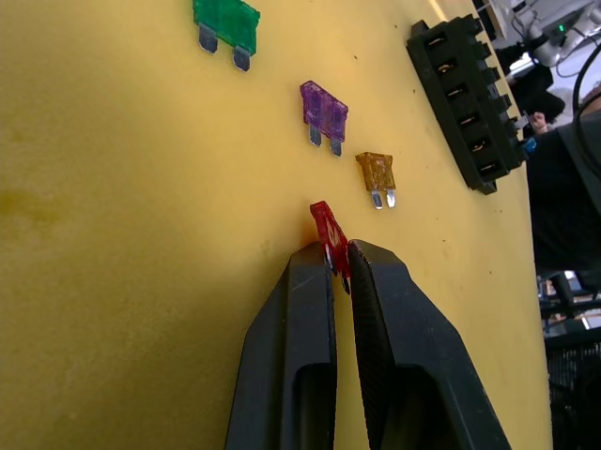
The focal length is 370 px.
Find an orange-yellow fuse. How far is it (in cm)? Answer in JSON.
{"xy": [377, 164], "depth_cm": 13.4}
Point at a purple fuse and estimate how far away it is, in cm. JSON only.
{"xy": [324, 112], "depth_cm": 11.9}
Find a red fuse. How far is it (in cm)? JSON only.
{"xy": [334, 243], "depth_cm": 9.9}
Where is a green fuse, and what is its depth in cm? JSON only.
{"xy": [230, 21], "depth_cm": 9.8}
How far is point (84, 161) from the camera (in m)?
0.063
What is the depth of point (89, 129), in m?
0.065
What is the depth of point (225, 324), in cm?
7.2
